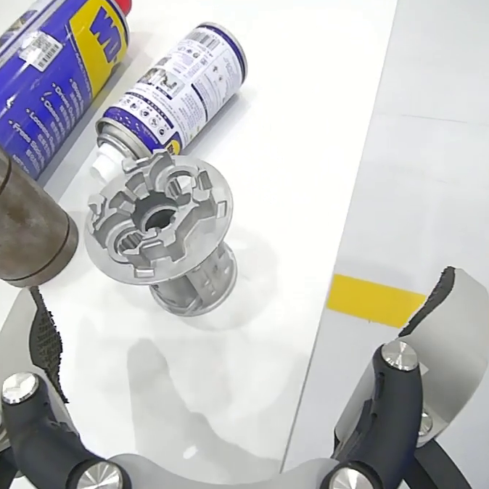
If crop_x is updated from the large blue spray can at pixel (34, 86)'s center x to the small spray can at pixel (178, 92)'s center x, does the crop move toward the right or left?
right
Is it true that the large blue spray can at pixel (34, 86) is anywhere but the left half of the image?
no
